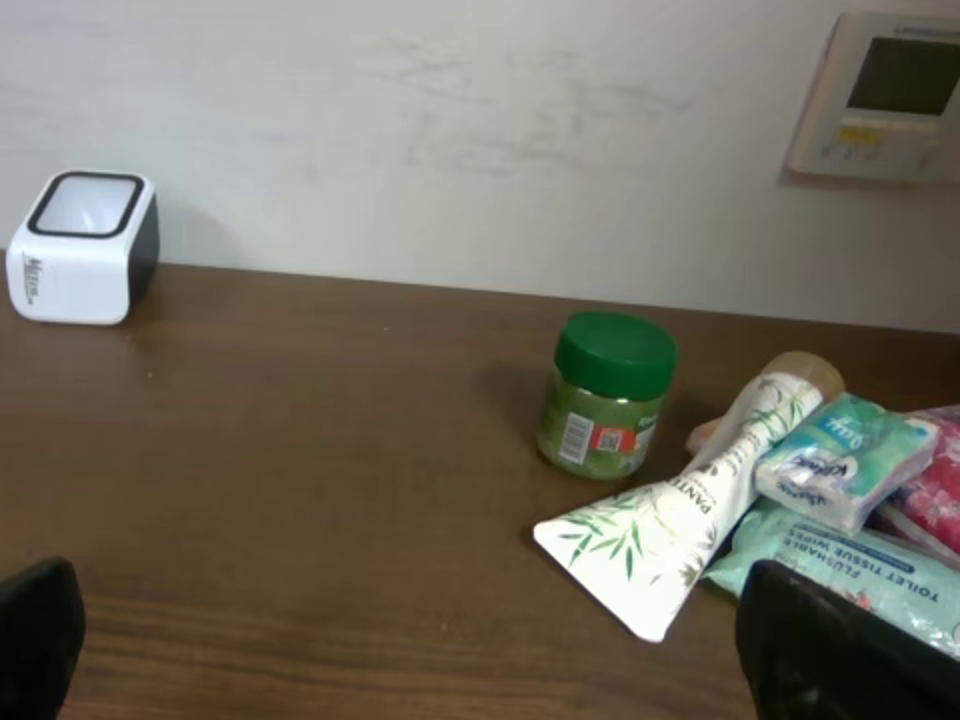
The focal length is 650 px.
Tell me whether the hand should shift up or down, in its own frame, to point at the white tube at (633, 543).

down

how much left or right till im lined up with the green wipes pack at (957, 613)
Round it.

right by 24 centimeters

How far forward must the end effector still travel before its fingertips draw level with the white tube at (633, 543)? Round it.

18 centimeters

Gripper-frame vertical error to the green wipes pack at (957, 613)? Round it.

down by 14 centimeters

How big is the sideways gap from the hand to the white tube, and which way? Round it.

right by 11 centimeters

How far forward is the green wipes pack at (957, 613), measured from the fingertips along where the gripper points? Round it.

14 centimeters

